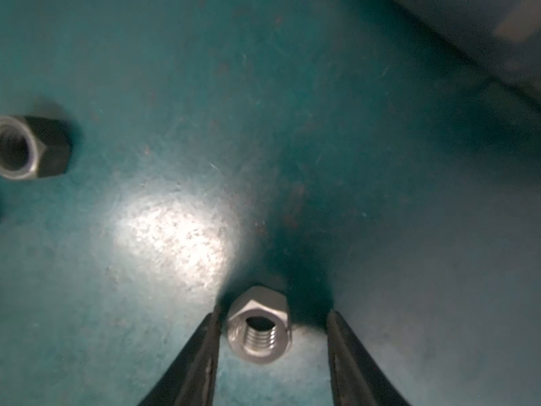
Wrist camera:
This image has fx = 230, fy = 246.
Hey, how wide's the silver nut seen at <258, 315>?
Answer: Somewhere near 2.5cm.
